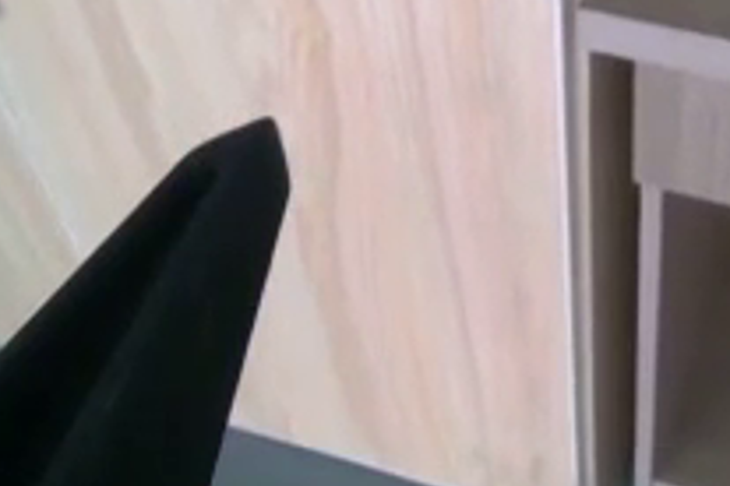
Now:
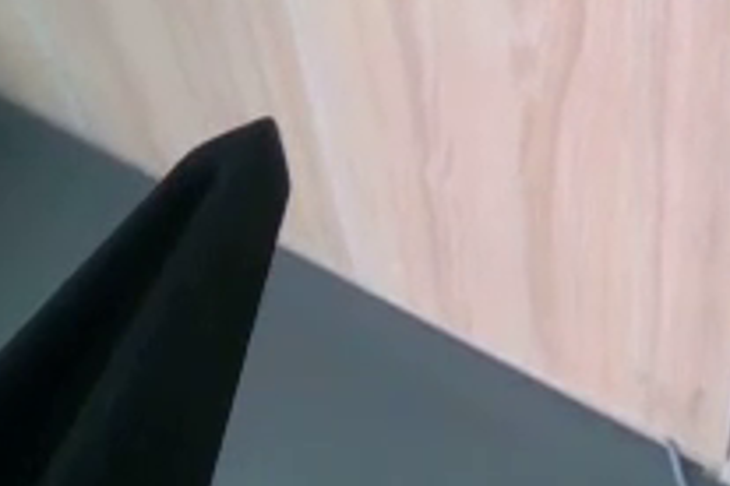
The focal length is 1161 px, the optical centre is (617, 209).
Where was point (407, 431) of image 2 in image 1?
out of view
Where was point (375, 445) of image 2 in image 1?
out of view
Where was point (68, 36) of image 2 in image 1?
out of view
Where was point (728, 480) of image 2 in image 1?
out of view
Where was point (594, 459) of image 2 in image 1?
out of view
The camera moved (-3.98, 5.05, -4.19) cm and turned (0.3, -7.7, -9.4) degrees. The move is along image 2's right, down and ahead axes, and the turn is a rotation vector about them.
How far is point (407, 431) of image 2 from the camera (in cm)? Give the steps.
Same point in image 1: out of view, so can't triangulate
Depth ≈ 112.8 cm
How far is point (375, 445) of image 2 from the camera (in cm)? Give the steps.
Same point in image 1: out of view, so can't triangulate
Depth ≈ 112.1 cm
